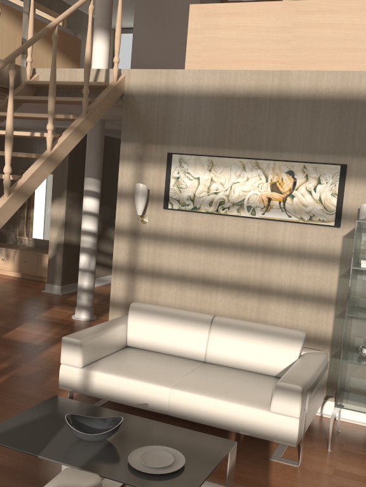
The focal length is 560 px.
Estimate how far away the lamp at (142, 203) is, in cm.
491.0
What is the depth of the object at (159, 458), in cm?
290.6
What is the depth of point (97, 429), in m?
3.041
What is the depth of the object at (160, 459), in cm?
290.7
